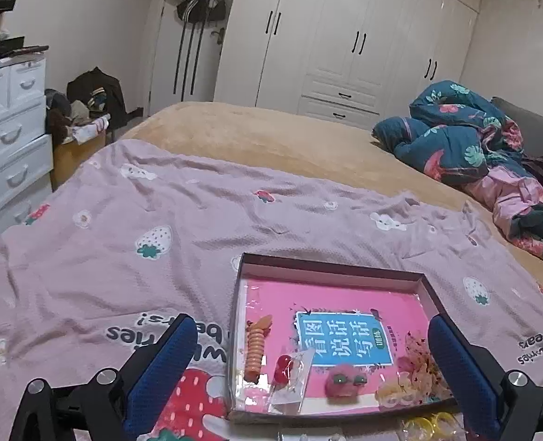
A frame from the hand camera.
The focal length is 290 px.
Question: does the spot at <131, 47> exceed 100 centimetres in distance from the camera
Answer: yes

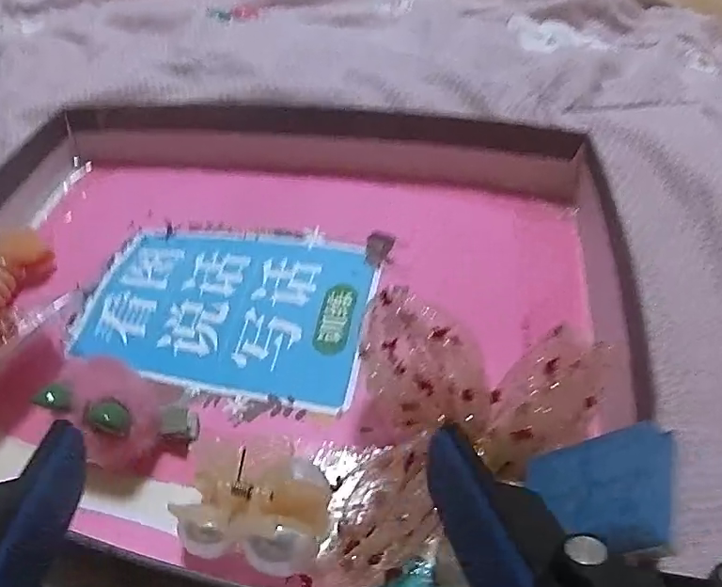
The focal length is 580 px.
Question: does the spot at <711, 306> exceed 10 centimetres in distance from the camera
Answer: yes

